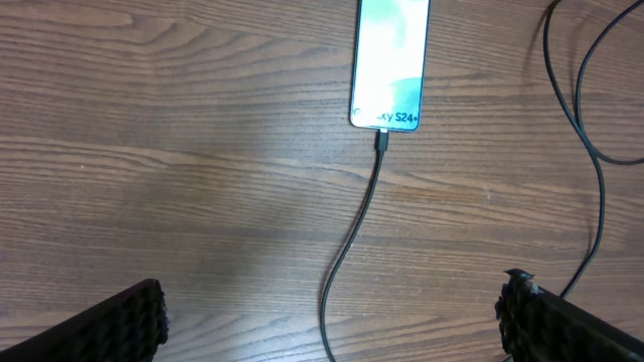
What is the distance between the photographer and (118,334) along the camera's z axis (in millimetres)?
70

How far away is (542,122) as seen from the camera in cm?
38.3

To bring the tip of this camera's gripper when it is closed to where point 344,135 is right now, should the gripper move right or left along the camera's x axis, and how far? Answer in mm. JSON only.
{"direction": "right", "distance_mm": 24}

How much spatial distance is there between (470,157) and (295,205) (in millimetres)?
205

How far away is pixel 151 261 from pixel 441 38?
380 millimetres

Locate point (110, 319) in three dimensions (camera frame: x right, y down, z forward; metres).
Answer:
(-0.045, 0.029, 0.068)

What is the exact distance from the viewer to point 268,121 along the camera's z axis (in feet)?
1.077

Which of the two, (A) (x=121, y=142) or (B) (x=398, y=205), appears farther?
(B) (x=398, y=205)

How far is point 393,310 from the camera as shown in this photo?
0.366 metres

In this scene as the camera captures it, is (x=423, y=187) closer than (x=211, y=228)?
No

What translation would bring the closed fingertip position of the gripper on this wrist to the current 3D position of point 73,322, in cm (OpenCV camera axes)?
(-4.9, -0.6, -3.0)

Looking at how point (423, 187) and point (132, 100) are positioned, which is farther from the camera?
point (423, 187)

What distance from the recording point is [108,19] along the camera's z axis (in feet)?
0.977

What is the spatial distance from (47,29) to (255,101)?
19.1cm

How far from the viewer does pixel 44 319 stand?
0.305 metres

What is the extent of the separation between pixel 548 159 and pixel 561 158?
0.018m

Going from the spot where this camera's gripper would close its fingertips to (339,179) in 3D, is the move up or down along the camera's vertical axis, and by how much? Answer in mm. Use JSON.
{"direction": "up", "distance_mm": 36}

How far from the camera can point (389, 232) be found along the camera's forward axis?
359 millimetres

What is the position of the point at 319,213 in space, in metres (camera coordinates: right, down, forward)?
(-0.004, 0.034, 0.344)

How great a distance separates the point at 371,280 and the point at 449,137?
7.09 inches

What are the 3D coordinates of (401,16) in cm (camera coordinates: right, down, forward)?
(8.2, -17.1, 33.6)

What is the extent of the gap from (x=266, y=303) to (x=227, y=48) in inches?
10.22

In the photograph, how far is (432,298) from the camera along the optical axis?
37.3cm

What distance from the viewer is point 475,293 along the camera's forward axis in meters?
0.383

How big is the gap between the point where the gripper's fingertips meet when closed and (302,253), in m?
0.253
